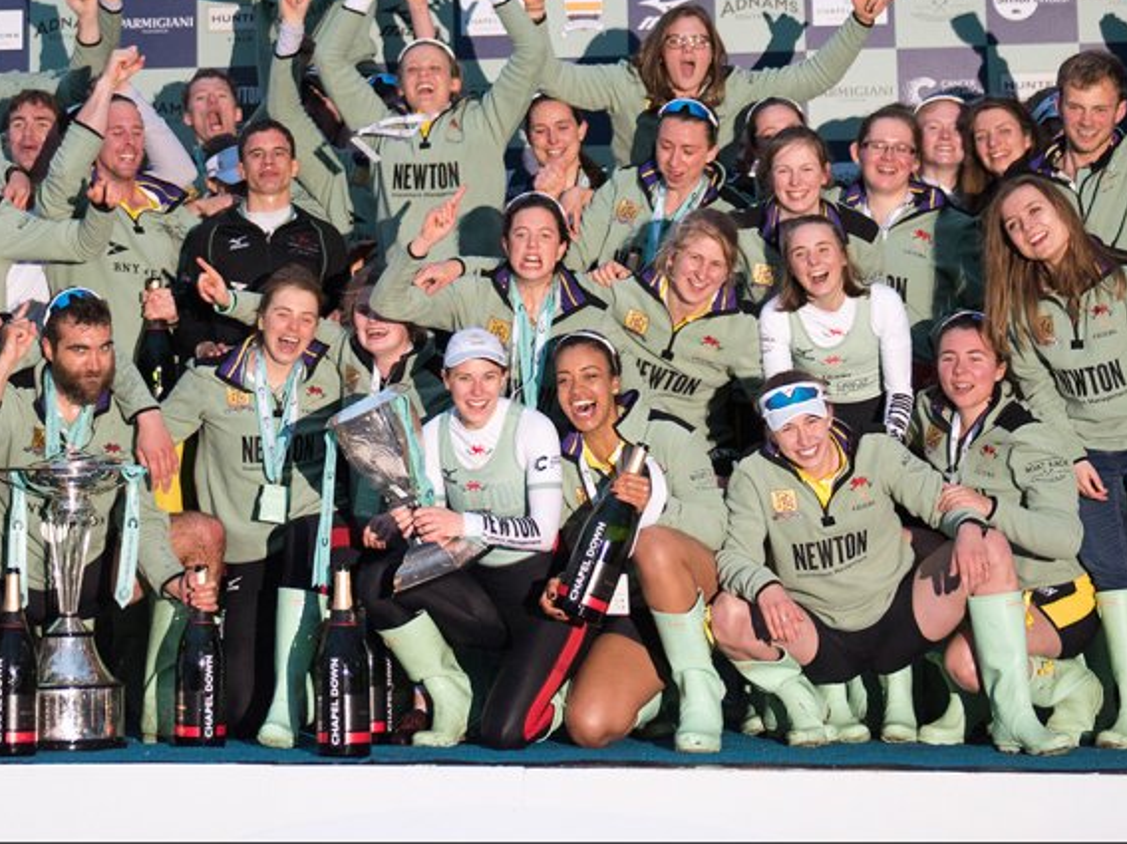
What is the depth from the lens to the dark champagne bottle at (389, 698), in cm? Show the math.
Edge pixels: (378, 639), (379, 744)
Actual size parallel to the image plane: about 27.8 cm
Size in the image = sqrt((379 - 378)^2 + (744 - 639)^2) = 105 px
Focal length: about 2190 px
Distance = focal length * actual size / size in the image = 2190 * 27.8 / 105 = 579.8 cm
